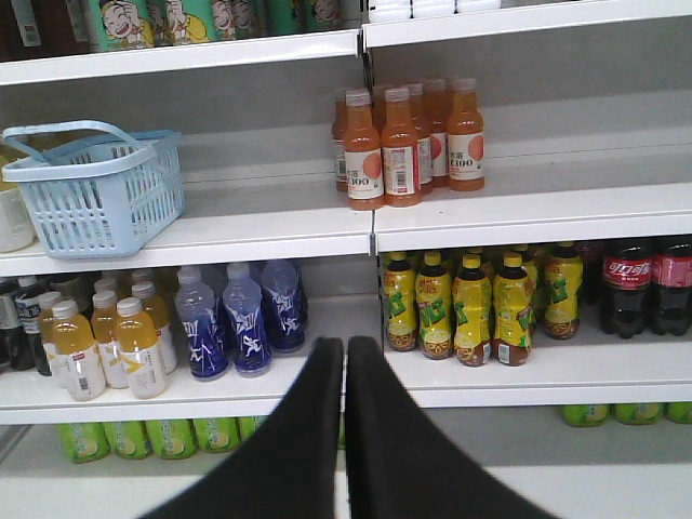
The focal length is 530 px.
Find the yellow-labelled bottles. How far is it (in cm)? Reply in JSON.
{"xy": [466, 303], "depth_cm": 94.1}
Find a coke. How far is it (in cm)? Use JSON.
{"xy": [627, 282], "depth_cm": 97.5}
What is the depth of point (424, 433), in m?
0.08
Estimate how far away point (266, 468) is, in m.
0.07
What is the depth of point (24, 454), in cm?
125.5
